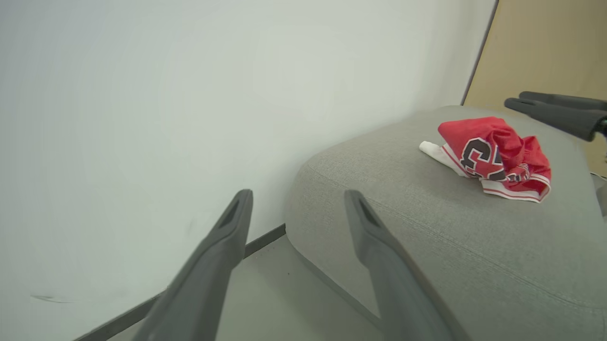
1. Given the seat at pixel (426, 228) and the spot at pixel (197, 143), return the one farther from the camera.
The spot at pixel (197, 143)
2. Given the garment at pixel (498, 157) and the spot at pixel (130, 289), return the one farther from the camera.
The spot at pixel (130, 289)
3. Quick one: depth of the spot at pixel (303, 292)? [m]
About 0.585 metres
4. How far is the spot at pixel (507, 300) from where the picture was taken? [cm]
About 27.2 centimetres
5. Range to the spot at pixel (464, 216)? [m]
About 0.335 metres
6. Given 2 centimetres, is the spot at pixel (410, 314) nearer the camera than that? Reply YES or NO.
NO
